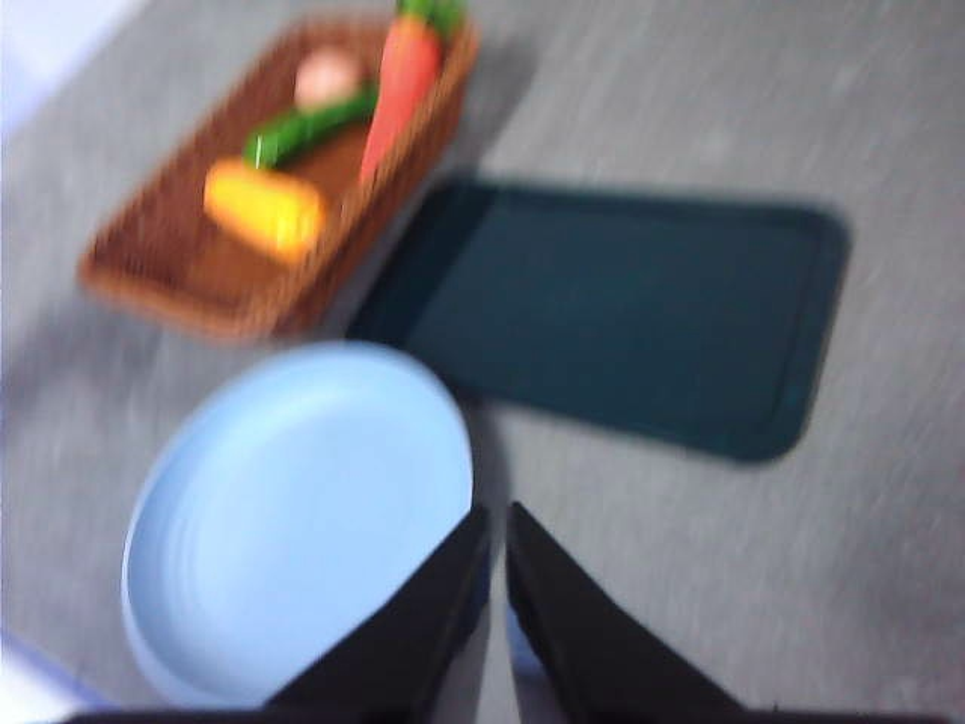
offset from gripper axis to the corn = 16 centimeters to the left, then 0 centimeters up
lateral correction for the plate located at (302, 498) = left
the flat black tray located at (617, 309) sideways correction = 7 centimeters to the right
gripper advance to level with the flat black tray = 26 centimeters
